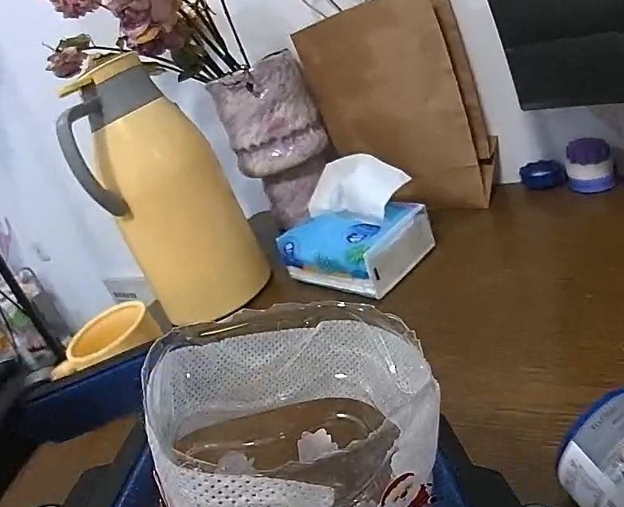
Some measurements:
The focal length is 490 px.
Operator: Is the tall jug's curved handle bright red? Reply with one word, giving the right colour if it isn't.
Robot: Grey
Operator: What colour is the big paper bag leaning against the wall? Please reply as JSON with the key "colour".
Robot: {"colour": "brown"}
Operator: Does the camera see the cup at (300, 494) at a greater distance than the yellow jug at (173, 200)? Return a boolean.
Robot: false
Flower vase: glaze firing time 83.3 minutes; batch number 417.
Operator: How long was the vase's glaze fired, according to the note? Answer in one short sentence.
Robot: The vase's glaze was fired for 83.3 minutes.
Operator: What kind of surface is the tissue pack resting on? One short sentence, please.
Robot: It is resting on a brown wooden tabletop.
